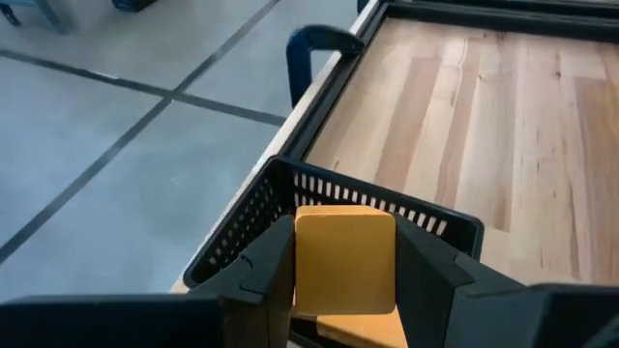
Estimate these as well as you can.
lens-to-small orange cuboid block near (345, 259) distance: 9 cm
distance the small orange cuboid block near (345, 259) to pixel (568, 32): 51 cm
d_depth(pixel (156, 284), pixel (243, 272)): 111 cm
